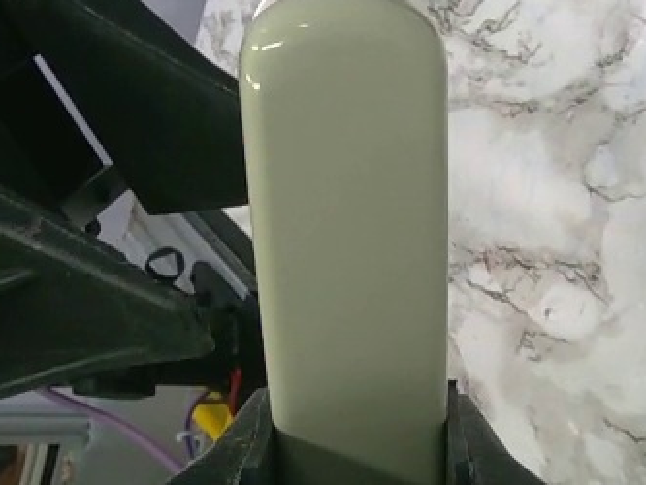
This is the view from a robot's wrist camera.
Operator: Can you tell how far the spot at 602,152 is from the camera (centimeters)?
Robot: 33.9 centimeters
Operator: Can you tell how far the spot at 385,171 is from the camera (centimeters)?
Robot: 10.2 centimeters
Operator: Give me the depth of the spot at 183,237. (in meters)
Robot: 0.732 meters
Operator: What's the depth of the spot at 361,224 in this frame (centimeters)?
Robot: 10.4 centimeters
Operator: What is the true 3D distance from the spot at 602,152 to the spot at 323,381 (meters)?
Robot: 0.267 meters
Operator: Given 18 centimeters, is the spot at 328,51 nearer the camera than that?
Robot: yes
